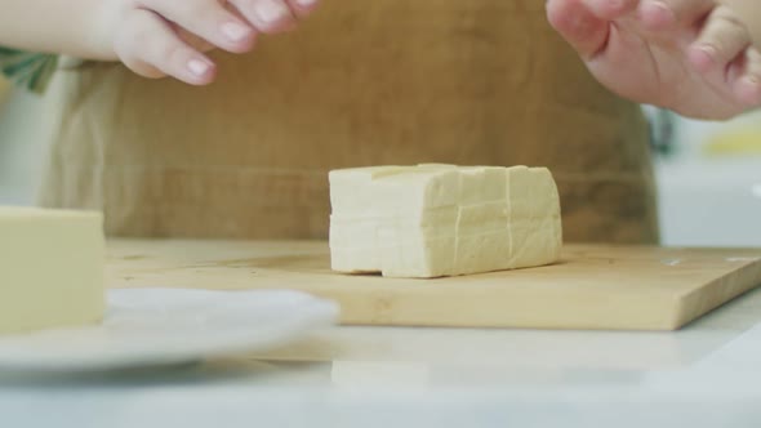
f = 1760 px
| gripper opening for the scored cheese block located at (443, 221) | 61 mm. |
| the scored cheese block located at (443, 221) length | 125 mm. |
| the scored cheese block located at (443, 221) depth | 953 mm. |
